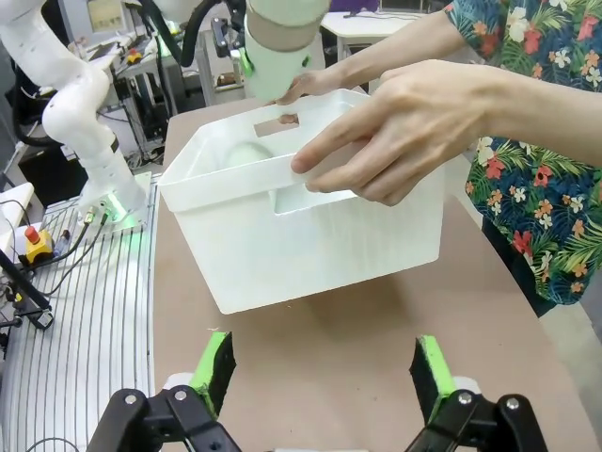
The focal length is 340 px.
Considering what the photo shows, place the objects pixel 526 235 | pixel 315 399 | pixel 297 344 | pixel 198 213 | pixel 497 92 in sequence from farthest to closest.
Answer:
pixel 526 235 → pixel 297 344 → pixel 315 399 → pixel 198 213 → pixel 497 92

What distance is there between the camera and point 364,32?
1.539 metres

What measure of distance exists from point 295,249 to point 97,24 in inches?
148.94

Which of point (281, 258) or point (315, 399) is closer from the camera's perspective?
point (281, 258)

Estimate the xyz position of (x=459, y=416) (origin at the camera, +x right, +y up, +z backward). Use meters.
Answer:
(0.045, -0.051, -0.079)

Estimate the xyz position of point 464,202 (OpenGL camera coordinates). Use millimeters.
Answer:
(1003, 217, -1914)

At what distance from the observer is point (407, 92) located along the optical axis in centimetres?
20.2

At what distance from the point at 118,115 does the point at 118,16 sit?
3.706 ft

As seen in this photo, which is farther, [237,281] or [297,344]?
[297,344]

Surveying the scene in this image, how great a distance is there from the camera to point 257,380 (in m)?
0.431

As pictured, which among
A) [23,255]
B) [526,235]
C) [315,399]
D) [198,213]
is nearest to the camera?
[198,213]

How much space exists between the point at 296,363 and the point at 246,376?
7.2cm

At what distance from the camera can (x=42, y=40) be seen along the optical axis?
0.471 meters

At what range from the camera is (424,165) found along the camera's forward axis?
0.221 m

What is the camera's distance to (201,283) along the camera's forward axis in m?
0.543

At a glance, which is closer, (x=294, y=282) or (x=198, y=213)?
(x=198, y=213)

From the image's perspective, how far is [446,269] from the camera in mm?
532

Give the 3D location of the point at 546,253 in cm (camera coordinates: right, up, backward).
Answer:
(45.1, -2.9, -50.9)

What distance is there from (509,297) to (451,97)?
0.420 m

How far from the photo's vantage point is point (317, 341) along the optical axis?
1.527 feet

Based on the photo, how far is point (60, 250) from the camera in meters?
0.796

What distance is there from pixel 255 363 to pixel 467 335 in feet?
1.035

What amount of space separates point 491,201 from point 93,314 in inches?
36.56
